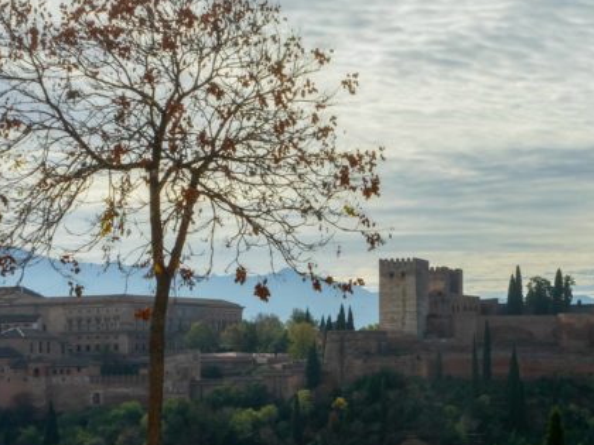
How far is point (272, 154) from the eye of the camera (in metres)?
10.9

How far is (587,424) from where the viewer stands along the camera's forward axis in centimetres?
7684

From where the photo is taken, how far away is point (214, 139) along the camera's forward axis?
35.8ft

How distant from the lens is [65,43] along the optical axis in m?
11.0

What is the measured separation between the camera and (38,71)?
1098 cm

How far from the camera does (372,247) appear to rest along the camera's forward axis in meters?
11.0

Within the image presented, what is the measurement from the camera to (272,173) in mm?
10903

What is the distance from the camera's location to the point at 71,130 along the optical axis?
430 inches

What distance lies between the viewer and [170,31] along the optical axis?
1098 cm
